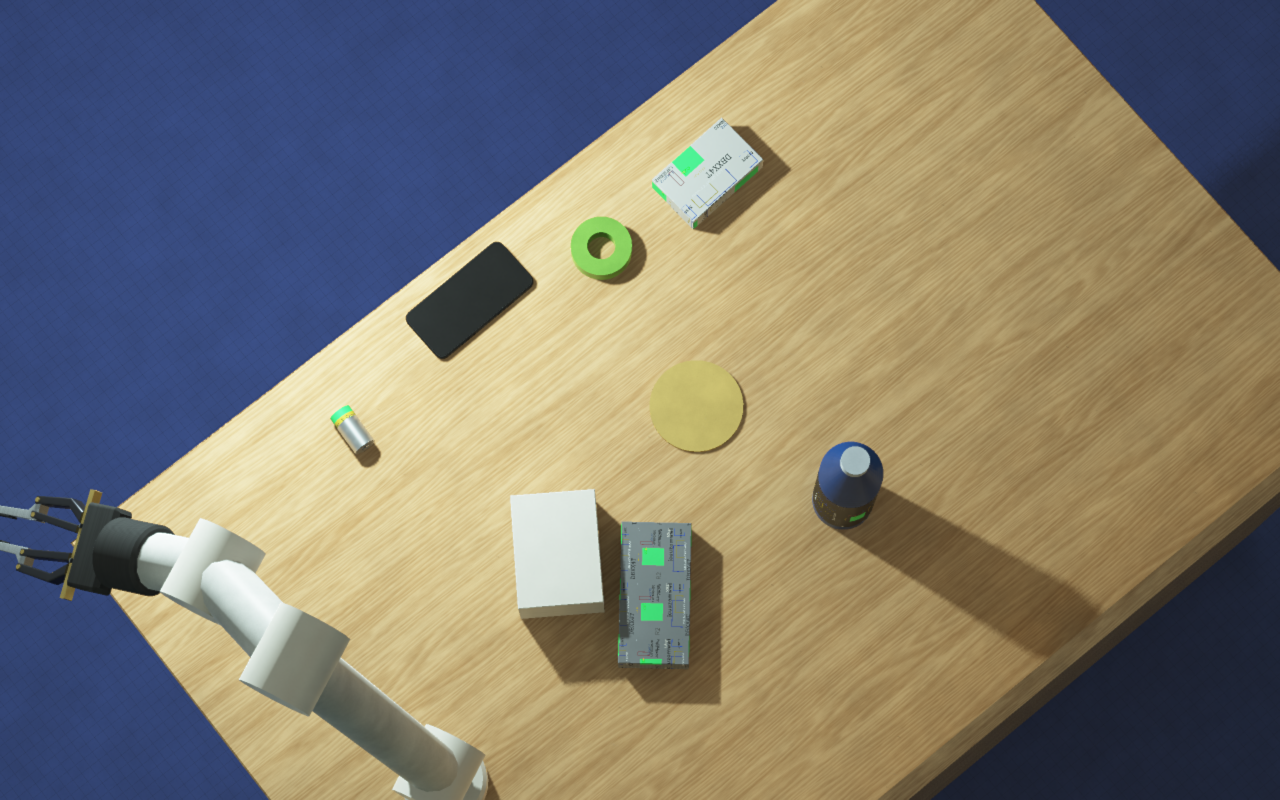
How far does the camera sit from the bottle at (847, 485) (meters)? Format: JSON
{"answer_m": 2.91}
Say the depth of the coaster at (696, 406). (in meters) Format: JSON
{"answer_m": 3.10}
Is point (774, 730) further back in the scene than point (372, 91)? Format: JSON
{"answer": false}
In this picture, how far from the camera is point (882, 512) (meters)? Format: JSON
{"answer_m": 3.07}
